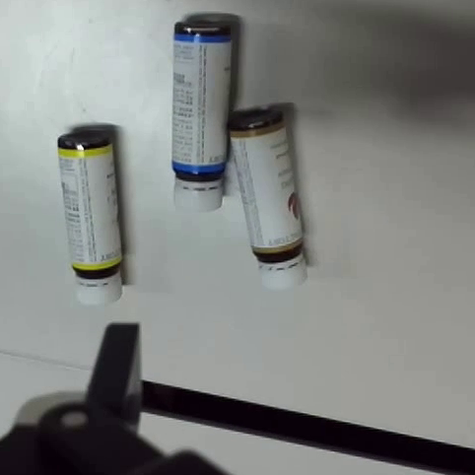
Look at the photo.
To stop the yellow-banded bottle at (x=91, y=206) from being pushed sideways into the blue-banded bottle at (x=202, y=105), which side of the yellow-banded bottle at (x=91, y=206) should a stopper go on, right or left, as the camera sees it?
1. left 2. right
2
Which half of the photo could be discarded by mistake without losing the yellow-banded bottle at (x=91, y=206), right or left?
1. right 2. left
1
